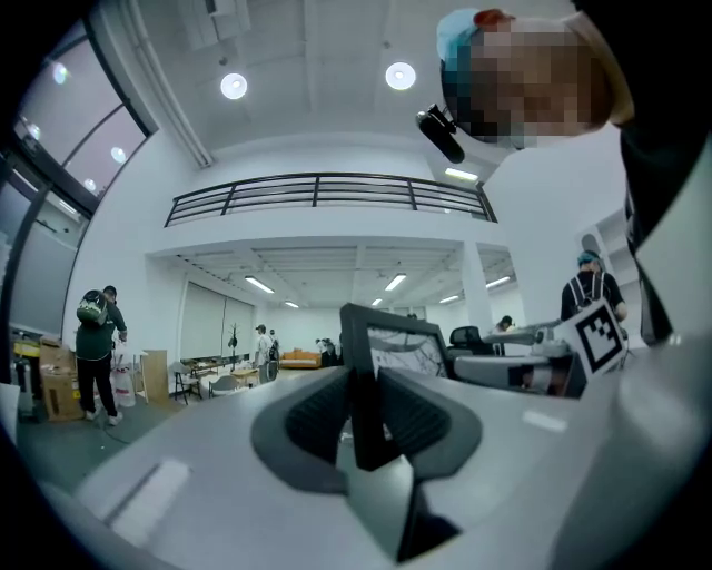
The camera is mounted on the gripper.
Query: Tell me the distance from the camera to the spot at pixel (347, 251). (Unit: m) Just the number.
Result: 3.0
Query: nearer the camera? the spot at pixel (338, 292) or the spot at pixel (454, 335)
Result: spot at pixel (454, 335)
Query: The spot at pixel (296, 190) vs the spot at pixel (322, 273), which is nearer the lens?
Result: spot at pixel (296, 190)
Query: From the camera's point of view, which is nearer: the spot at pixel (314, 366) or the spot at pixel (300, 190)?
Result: spot at pixel (300, 190)
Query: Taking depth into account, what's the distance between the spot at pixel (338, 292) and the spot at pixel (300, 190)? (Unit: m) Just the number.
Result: 3.7
